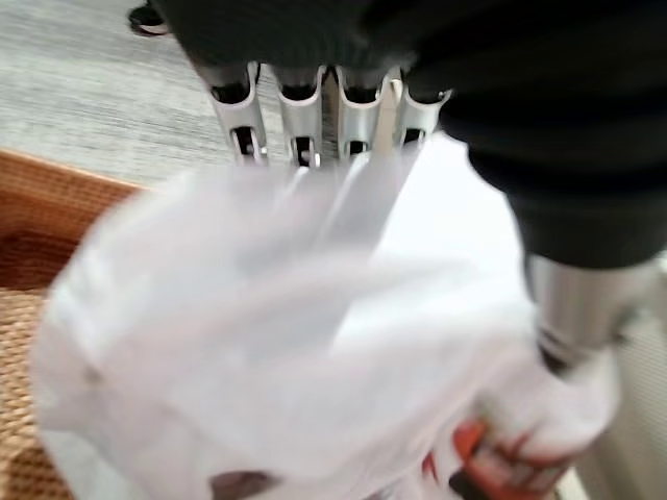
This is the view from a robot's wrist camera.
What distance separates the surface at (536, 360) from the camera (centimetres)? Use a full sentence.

The surface at (536, 360) sits 14 cm from the camera.

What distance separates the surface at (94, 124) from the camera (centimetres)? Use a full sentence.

The surface at (94, 124) sits 65 cm from the camera.

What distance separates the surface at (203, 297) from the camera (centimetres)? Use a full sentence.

The surface at (203, 297) sits 14 cm from the camera.

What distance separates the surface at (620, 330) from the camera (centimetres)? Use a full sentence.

The surface at (620, 330) sits 8 cm from the camera.

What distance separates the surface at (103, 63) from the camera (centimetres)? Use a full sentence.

The surface at (103, 63) sits 74 cm from the camera.

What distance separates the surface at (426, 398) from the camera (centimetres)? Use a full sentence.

The surface at (426, 398) sits 14 cm from the camera.

